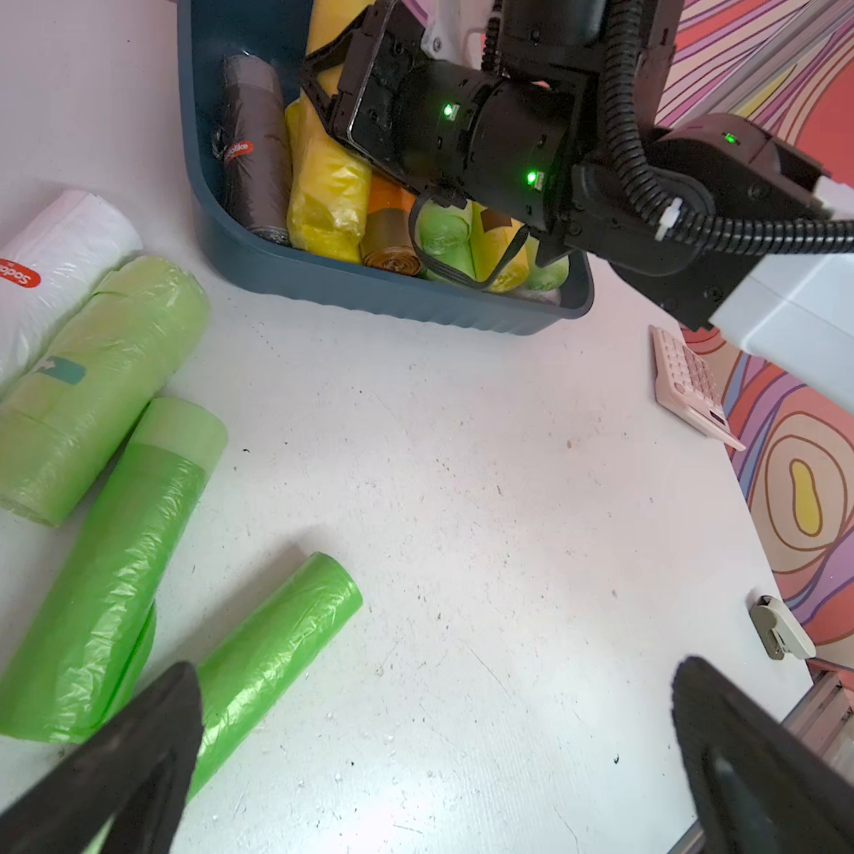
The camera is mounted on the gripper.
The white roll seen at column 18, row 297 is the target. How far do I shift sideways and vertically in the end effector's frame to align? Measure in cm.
19.7 centimeters left, 3.4 centimeters up
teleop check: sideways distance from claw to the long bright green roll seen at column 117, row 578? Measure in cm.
14.1 centimeters left
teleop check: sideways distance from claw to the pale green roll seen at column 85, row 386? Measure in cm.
16.2 centimeters left
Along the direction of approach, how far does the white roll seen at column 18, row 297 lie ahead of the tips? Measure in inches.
6.5 inches
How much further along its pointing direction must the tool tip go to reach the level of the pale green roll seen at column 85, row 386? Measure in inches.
5.7 inches
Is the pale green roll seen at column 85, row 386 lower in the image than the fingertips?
no
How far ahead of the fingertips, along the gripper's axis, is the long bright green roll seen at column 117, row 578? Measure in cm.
9.9 centimeters
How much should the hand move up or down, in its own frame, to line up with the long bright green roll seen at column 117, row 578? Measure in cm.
6.8 centimeters down
